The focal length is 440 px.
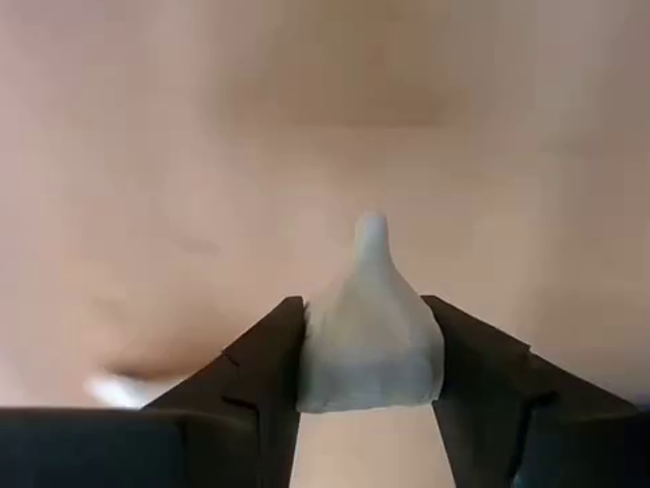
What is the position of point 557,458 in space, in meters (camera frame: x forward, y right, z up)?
(0.055, 0.029, -0.027)

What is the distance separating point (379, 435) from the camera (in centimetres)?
21.6

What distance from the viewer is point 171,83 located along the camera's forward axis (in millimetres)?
139

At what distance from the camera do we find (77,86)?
14.0cm

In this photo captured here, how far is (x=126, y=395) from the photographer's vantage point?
206mm

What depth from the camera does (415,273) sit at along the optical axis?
17.0 centimetres

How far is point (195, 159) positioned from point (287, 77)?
1.66 inches

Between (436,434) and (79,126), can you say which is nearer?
(79,126)

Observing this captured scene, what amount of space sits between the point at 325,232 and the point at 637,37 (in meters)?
0.113

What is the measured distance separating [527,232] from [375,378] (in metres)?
0.104

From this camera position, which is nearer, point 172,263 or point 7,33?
point 7,33

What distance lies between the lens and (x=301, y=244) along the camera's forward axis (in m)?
0.165

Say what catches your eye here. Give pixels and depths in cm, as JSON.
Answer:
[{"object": "whitish garlic bulb", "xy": [369, 340], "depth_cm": 8.4}]

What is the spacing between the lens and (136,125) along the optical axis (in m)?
0.146

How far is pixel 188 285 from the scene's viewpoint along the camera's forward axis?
0.578 ft

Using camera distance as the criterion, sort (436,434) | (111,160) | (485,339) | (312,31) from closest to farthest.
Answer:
(485,339)
(312,31)
(111,160)
(436,434)

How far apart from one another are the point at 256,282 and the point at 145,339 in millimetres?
60

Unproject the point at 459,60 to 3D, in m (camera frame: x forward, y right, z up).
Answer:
(0.133, 0.041, 0.056)
